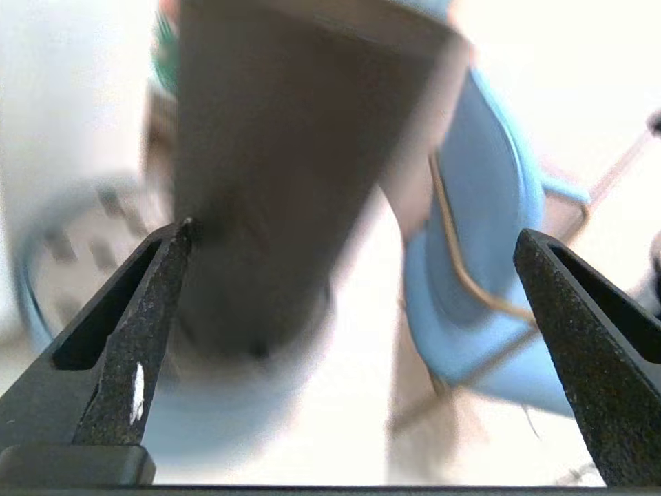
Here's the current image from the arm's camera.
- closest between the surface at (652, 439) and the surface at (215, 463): The surface at (652, 439)
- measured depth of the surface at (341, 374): 25 cm
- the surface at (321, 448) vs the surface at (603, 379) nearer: The surface at (603, 379)
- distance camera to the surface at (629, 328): 10 cm
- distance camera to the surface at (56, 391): 7 cm
